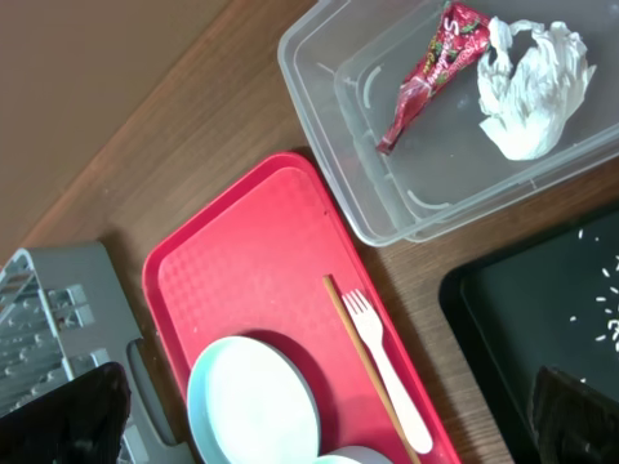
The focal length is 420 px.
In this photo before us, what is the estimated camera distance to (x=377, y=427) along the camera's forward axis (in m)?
0.403

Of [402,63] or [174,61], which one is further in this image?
[174,61]

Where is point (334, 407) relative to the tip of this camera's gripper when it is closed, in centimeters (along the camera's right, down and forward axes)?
(2.2, 14.6, 33.4)

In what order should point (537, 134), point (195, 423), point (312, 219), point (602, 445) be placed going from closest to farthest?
point (602, 445) < point (537, 134) < point (312, 219) < point (195, 423)

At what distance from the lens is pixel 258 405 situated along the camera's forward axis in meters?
0.480

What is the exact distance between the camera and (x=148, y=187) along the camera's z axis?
0.577 meters

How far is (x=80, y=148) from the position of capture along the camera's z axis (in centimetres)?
61.4

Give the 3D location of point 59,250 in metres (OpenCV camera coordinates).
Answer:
(-0.339, 0.025, 0.582)

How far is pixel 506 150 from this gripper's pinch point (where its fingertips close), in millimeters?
276

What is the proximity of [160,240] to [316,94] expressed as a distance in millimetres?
331

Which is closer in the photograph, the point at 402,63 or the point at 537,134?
the point at 537,134

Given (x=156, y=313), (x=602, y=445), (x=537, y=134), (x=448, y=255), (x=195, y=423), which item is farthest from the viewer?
(x=156, y=313)

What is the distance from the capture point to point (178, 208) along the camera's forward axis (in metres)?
0.547

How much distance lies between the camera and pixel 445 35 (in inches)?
13.48

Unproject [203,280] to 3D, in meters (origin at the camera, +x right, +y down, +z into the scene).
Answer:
(-0.130, 0.060, 0.522)

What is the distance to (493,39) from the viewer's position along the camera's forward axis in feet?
1.045

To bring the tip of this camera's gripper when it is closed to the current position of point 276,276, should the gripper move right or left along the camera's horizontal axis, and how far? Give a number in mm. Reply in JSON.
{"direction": "left", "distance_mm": 40}

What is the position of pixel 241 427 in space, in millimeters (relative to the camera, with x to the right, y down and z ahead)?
(-79, 230, 495)

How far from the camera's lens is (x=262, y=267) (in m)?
0.474

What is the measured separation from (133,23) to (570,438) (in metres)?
0.531

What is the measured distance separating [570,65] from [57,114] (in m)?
0.564

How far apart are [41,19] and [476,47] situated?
0.410m

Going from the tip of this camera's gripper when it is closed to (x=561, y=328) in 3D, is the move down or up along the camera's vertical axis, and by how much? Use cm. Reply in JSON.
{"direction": "down", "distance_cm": 4.1}

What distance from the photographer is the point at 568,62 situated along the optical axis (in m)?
0.290

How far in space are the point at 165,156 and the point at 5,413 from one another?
23.19 inches

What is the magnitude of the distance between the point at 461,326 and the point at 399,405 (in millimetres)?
97

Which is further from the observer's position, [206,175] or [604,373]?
[206,175]
